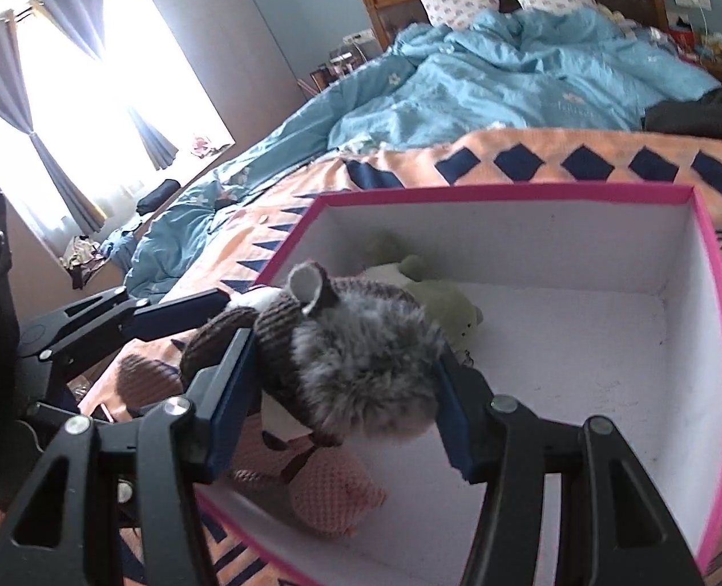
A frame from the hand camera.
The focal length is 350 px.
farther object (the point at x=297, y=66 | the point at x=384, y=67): point at x=297, y=66
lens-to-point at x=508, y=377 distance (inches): 9.0
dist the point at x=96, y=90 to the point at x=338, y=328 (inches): 100.5
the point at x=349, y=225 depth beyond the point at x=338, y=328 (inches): 7.6
